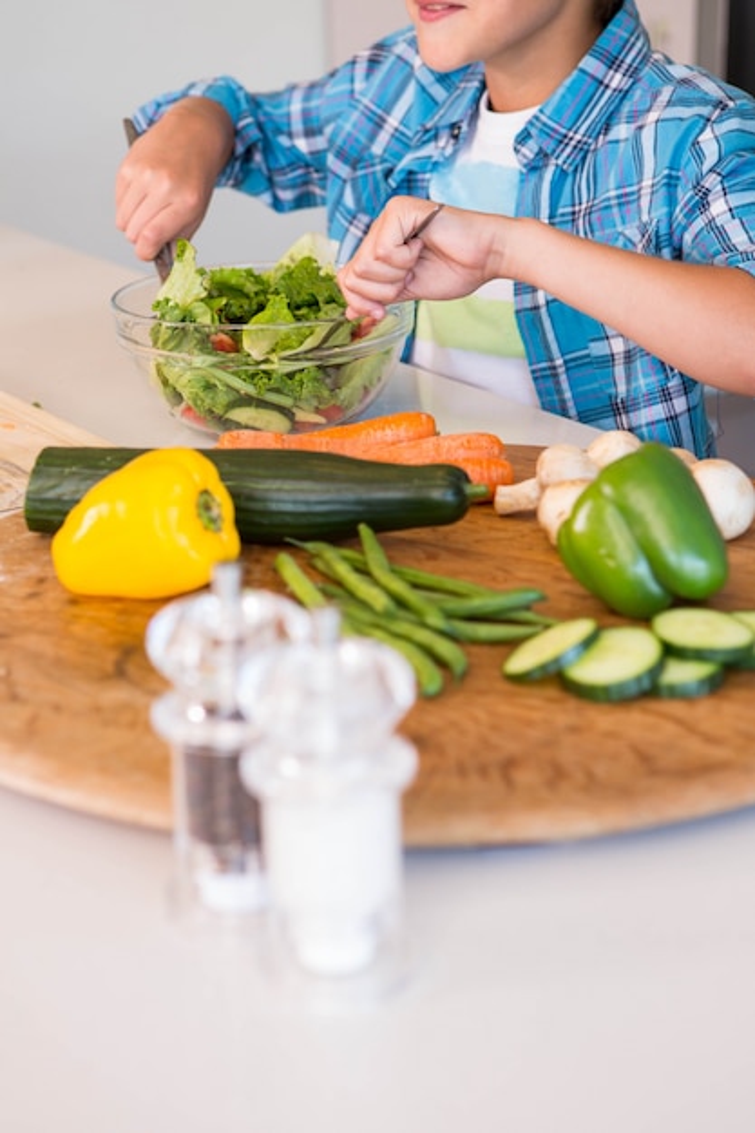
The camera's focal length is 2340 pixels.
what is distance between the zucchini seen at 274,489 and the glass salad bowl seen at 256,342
around 0.23 m

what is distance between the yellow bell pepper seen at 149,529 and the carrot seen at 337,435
around 0.25 m

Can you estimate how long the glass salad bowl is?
around 0.18 m

